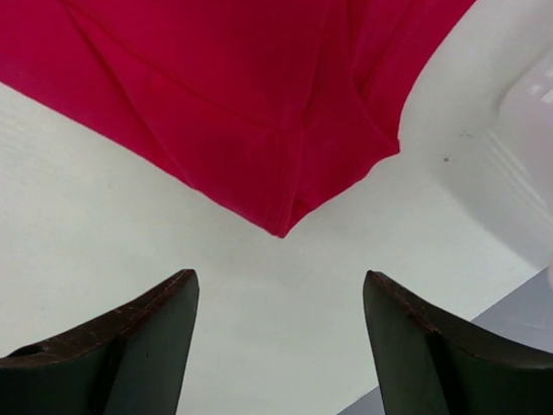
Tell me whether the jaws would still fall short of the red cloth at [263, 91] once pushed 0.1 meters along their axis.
no
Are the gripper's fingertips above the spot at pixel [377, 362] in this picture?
yes
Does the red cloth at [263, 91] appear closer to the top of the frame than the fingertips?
yes
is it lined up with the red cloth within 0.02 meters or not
no
